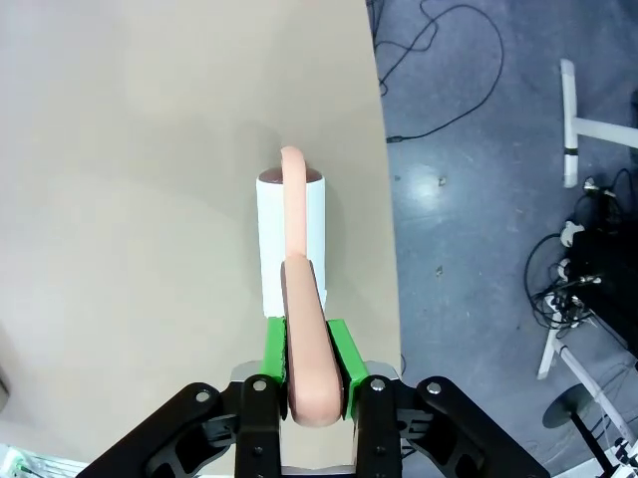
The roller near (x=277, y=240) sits 22 cm from the camera.
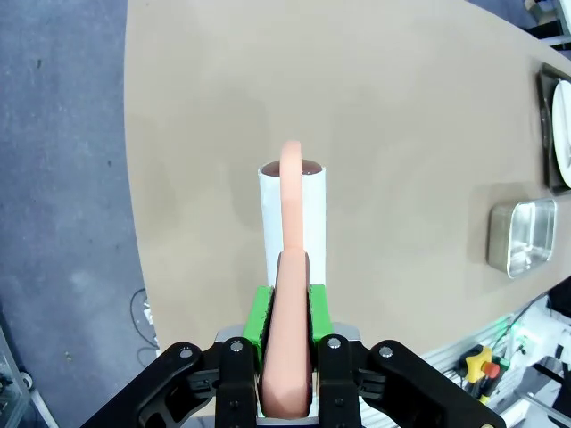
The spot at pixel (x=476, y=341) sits 73 cm from the camera.
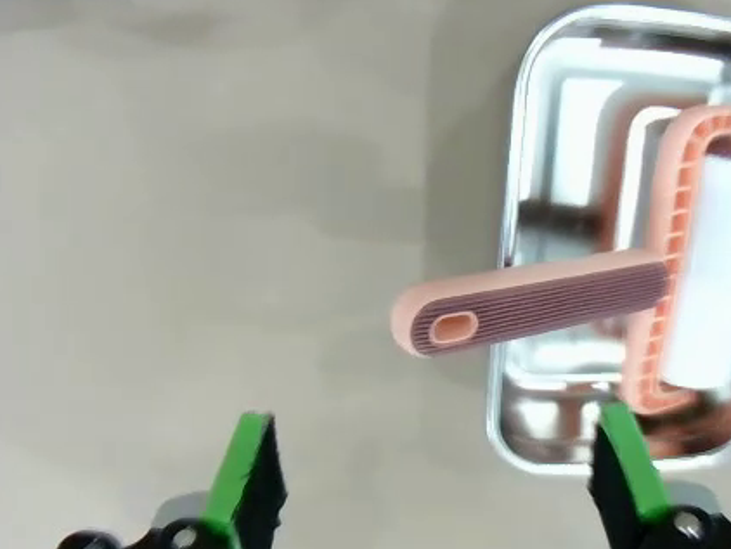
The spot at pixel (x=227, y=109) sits 26 cm from the camera.
